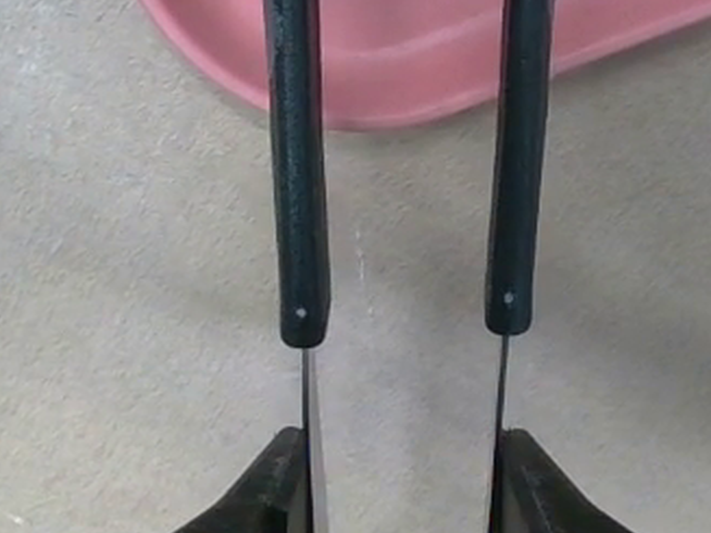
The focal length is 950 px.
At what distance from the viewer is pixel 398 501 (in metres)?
0.190

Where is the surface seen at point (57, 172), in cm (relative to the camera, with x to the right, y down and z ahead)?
(-4.9, -1.5, 16.0)

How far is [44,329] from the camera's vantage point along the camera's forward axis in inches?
6.76

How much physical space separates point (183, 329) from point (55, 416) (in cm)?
3.1

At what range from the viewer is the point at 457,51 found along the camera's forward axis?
0.148 meters

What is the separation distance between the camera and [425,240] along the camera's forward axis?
0.166 metres

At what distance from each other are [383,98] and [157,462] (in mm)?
86

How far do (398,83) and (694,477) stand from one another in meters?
0.105

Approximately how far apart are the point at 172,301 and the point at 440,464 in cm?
6.2

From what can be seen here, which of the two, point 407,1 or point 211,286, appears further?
point 211,286

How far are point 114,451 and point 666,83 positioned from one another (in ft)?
0.396

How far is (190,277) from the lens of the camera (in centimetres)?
16.8

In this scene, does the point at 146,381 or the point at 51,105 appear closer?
the point at 51,105

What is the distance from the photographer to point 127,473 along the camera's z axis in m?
0.185

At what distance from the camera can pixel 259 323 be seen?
0.564 ft

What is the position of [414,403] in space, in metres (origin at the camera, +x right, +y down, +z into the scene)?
(0.011, 0.026, 0.180)

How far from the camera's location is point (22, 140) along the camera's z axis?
158mm

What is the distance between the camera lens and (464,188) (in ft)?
0.533

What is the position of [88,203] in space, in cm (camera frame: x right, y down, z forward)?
(-4.4, -1.0, 16.2)

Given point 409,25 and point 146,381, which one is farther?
point 146,381
